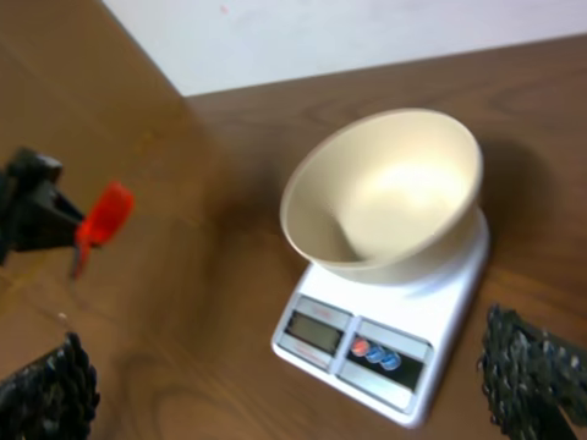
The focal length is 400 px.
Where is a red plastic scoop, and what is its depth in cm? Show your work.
Position in the image: (104, 220)
Endpoints: (83, 221), (108, 239)
Apparent span = √((108 - 83)² + (239 - 221)²) = 31 px
Physical span ≈ 2.7 cm
Distance = focal length × physical span / apparent span = 400 × 2.7 / 31 = 34.8 cm
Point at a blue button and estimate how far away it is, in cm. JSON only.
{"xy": [373, 356], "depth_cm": 32.3}
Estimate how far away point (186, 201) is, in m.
0.691
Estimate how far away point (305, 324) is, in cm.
37.8
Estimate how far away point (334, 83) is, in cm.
66.8
